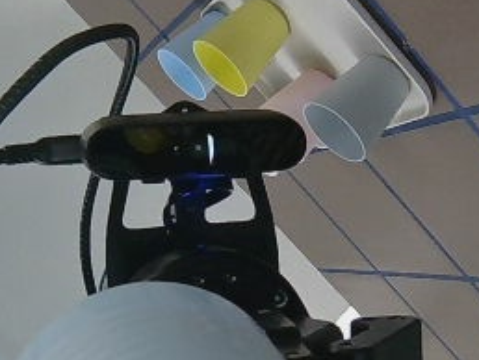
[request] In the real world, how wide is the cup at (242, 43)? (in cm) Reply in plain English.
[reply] The cup at (242, 43) has a width of 6.3 centimeters.
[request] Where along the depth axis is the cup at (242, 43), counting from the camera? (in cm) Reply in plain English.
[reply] The camera is separated from the cup at (242, 43) by 88.8 centimeters.
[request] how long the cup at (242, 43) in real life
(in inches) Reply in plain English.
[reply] At full length, the cup at (242, 43) measures close to 3.9 inches.
